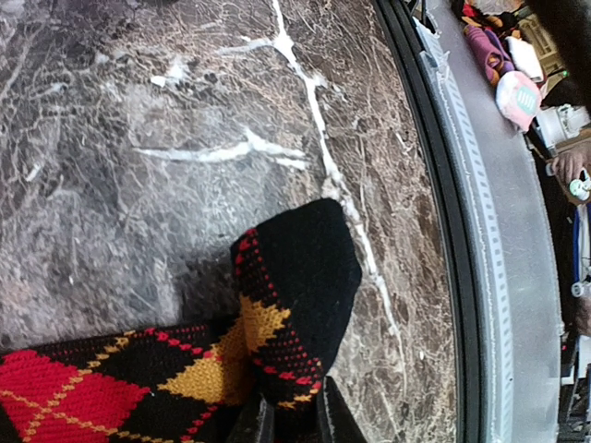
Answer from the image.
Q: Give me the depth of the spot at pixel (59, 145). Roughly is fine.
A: 8 cm
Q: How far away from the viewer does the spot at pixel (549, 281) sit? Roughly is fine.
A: 41 cm
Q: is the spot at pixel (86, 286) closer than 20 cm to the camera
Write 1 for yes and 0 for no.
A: 1
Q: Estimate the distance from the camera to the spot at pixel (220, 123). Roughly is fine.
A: 12 cm
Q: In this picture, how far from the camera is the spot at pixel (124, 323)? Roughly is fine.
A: 8 cm
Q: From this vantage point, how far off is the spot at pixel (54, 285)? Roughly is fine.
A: 7 cm
